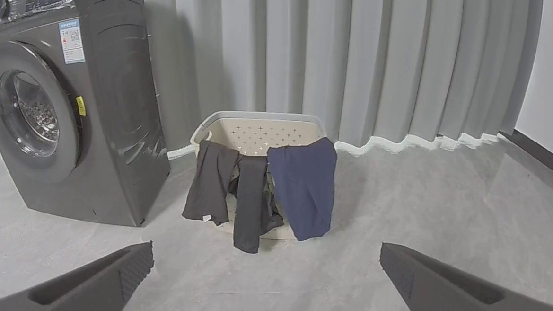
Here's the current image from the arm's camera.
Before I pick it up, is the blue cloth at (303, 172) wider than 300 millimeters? Nope
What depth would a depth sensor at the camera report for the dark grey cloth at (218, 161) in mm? ~618 millimeters
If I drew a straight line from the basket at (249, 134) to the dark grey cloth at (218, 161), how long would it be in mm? ~276 millimeters
